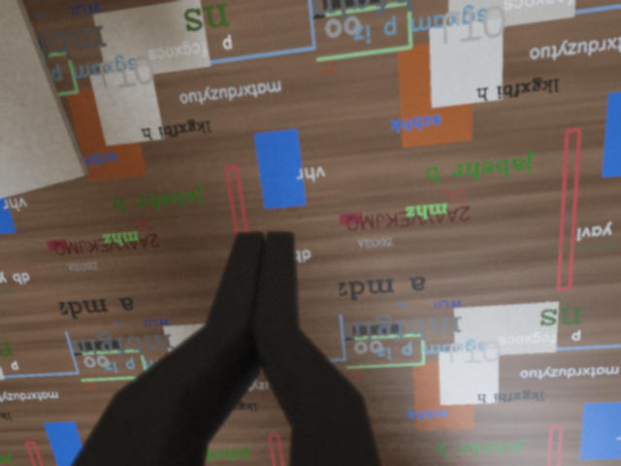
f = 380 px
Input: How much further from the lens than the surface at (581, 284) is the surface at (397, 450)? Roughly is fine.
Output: 3 centimeters
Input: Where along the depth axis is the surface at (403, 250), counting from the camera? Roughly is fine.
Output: 19 centimeters
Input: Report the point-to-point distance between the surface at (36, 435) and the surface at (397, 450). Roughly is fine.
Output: 22 centimeters
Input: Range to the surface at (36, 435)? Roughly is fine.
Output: 24 centimeters
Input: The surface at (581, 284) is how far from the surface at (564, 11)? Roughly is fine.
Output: 12 centimeters
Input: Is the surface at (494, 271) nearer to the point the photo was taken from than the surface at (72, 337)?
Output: Yes
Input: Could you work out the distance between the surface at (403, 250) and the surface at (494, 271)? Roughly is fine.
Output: 5 centimeters
